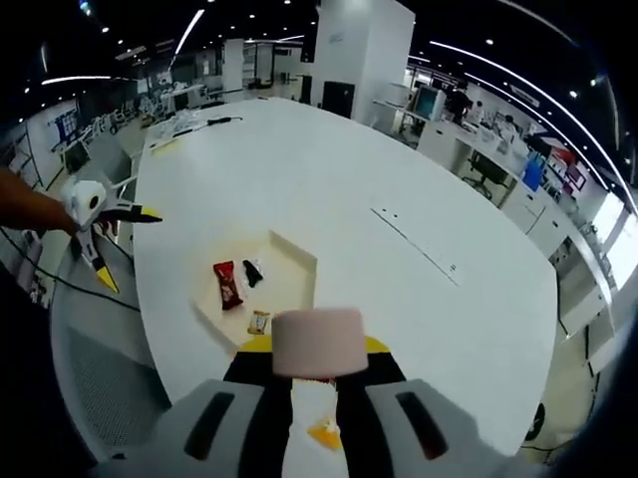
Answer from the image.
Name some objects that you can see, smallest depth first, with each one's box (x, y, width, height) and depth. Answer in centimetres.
yellow candy wrapper: [247, 311, 23, 24]; 29.5 cm
red snack packet: [213, 261, 30, 50]; 34.5 cm
black plastic part: [243, 260, 20, 28]; 35.0 cm
white tray: [193, 231, 124, 123]; 37.3 cm
computer monitor: [414, 86, 24, 33]; 177.6 cm
white cabinet: [417, 121, 53, 50]; 183.6 cm
computer monitor: [173, 93, 15, 18]; 365.4 cm

